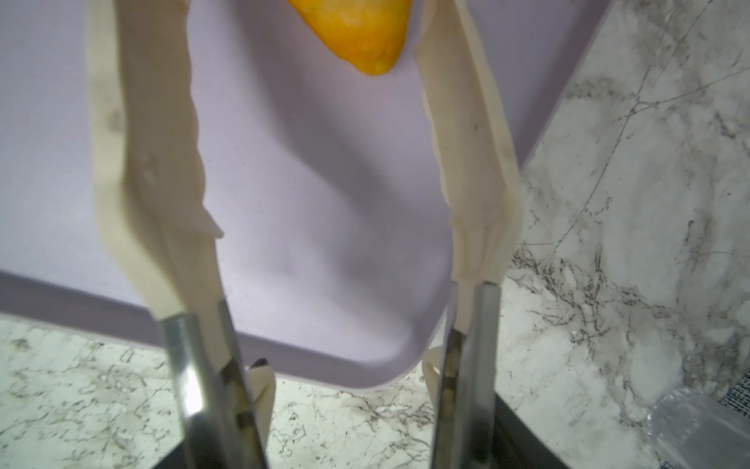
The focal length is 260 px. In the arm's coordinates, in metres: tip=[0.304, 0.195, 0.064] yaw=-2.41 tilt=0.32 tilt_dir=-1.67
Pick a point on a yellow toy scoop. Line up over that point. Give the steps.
Yellow toy scoop: pixel (360, 28)
Going straight down, the gripper lands at: (339, 303)
Gap right in the image: about 0.004 m
Gap up in the image: about 0.109 m
Image right, in the arm's axes = (cos(yaw), sin(yaw)) = (cos(-2.41), sin(-2.41)) = (-0.744, -0.668)
Image up, in the arm's axes = (-sin(yaw), cos(yaw)) = (0.668, -0.744)
Move = gap right * image right + gap up * image up = 0.004 * (-0.744, -0.668) + 0.109 * (0.668, -0.744) = (0.070, -0.084) m
Target = tip + move = (0.304, 0.195) + (0.070, -0.084) = (0.374, 0.111) m
Length of the move = sqrt(0.070^2 + (-0.084)^2) = 0.109 m
Already lined up (within 0.02 m)? 0.109 >= 0.02, so no
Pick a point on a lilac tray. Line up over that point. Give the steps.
Lilac tray: pixel (326, 206)
Going straight down, the gripper lands at: (339, 303)
Gap right in the image: about -0.006 m
Gap up in the image: about 0.050 m
Image right, in the arm's axes = (cos(yaw), sin(yaw)) = (cos(-2.41), sin(-2.41)) = (-0.744, -0.668)
Image up, in the arm's axes = (-sin(yaw), cos(yaw)) = (0.668, -0.744)
Move = gap right * image right + gap up * image up = -0.006 * (-0.744, -0.668) + 0.050 * (0.668, -0.744) = (0.038, -0.033) m
Target = tip + move = (0.304, 0.195) + (0.038, -0.033) = (0.342, 0.162) m
Length of the move = sqrt(0.038^2 + (-0.033)^2) = 0.050 m
Already lined up (within 0.02 m)? 0.050 >= 0.02, so no
